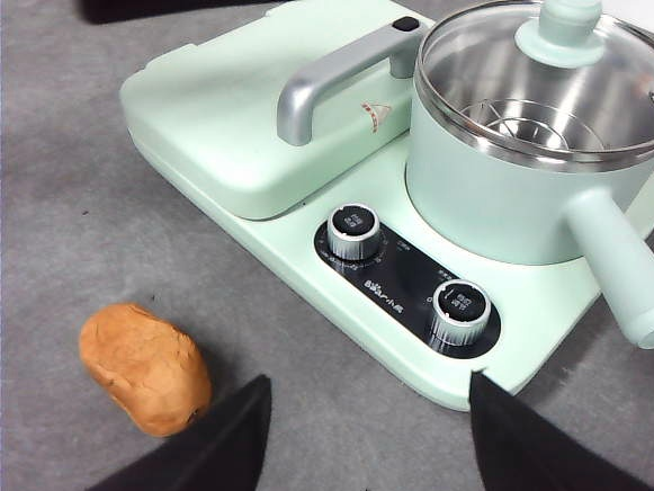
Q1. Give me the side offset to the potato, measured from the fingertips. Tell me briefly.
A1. 12.3 centimeters left or so.

